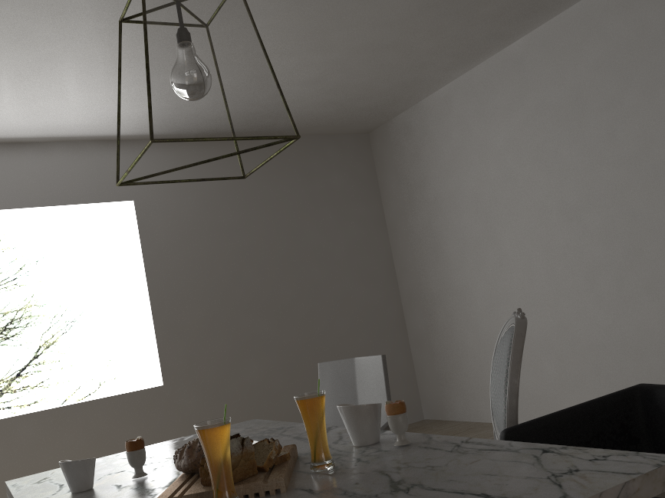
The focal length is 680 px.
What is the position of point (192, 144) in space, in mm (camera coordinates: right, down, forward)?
(-1001, -750, 4894)

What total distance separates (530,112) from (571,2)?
0.66m

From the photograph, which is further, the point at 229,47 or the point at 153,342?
the point at 153,342

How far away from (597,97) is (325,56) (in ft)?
4.97

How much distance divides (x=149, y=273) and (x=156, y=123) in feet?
11.4

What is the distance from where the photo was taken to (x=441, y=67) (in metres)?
4.40

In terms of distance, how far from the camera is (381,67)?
4.20m

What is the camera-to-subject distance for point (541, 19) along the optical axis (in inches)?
154

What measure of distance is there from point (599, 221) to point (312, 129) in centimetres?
231

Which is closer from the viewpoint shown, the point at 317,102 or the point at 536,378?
the point at 536,378

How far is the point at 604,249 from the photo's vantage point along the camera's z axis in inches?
149

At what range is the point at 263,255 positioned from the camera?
16.4 ft

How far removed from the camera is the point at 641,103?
3505 mm

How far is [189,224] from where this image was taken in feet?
15.6

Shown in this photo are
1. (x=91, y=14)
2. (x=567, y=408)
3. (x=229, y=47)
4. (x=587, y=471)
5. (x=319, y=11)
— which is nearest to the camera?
(x=587, y=471)

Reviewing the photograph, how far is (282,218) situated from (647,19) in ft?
9.02

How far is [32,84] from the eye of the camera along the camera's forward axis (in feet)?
11.6

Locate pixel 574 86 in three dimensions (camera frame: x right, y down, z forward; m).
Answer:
(1.36, -0.92, 3.85)

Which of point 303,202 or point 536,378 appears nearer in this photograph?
point 536,378

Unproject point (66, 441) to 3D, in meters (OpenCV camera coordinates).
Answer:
(-1.63, 1.18, 4.14)

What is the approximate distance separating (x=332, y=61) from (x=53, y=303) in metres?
2.49

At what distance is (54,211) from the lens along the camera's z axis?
14.8 ft

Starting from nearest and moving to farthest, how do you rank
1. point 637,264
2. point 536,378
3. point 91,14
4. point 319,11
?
1. point 91,14
2. point 319,11
3. point 637,264
4. point 536,378
